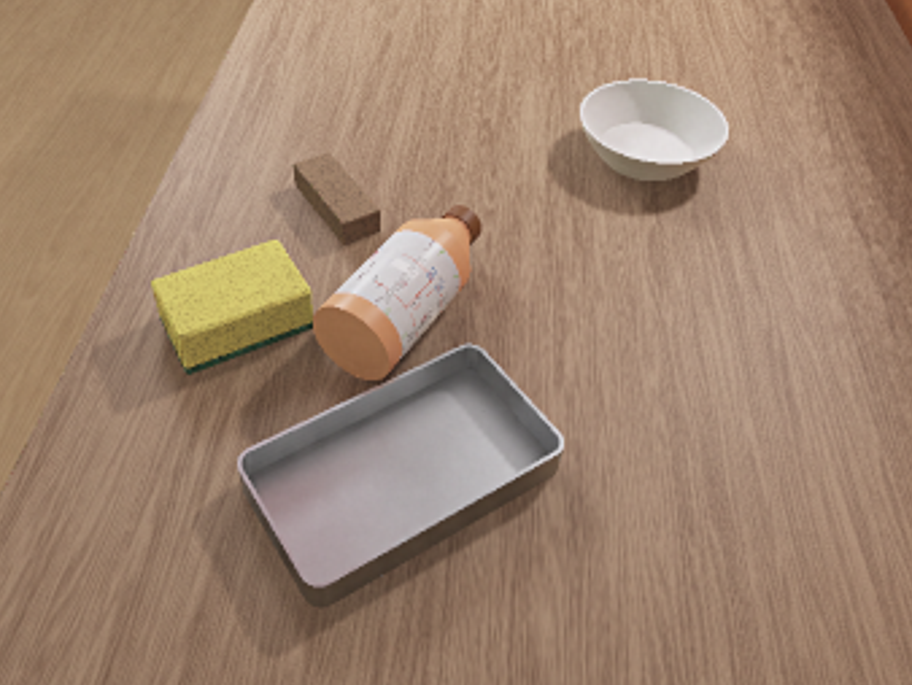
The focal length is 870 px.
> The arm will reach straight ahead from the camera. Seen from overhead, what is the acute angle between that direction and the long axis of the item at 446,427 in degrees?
approx. 51 degrees
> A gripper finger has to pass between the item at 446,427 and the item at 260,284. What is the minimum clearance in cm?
approx. 8 cm
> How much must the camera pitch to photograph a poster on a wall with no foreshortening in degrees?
approx. 48 degrees
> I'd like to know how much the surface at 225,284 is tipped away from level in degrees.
approx. 0 degrees
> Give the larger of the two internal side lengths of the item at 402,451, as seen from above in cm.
approx. 17 cm
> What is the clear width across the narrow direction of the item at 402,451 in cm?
approx. 9 cm
